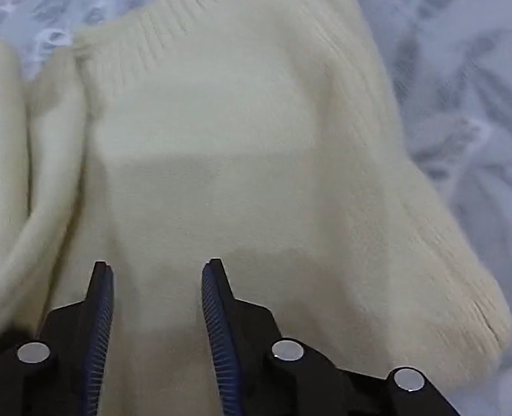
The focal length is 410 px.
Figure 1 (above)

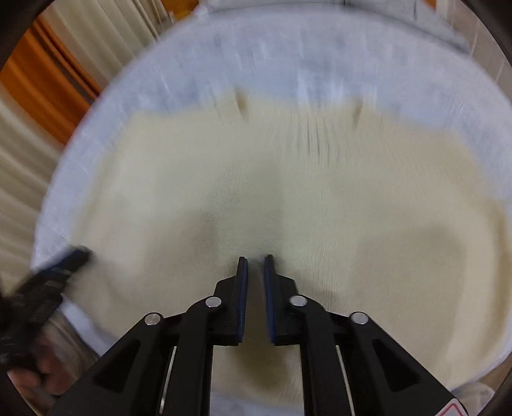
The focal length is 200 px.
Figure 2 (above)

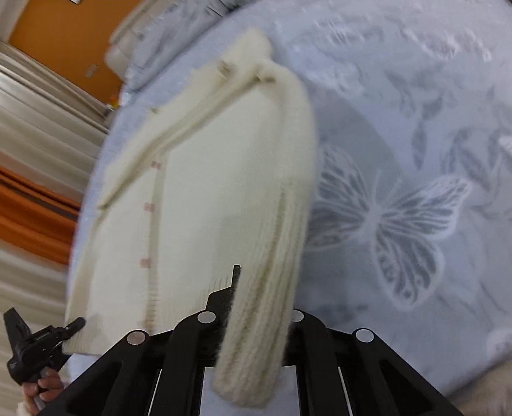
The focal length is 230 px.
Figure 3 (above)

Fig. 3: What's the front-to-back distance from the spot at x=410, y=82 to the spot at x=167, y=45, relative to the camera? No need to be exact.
679 mm.
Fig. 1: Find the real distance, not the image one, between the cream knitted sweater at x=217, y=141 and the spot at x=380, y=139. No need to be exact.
72 mm.
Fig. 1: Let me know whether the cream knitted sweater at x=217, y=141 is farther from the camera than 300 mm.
No.
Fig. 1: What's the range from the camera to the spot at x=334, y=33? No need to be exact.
158 mm.
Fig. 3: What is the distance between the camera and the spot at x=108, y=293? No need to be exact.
295 mm.
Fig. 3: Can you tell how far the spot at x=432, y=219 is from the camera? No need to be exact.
116 mm.
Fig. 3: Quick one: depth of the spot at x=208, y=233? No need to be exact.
212 mm.
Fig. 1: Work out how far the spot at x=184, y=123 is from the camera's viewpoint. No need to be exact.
186 mm.
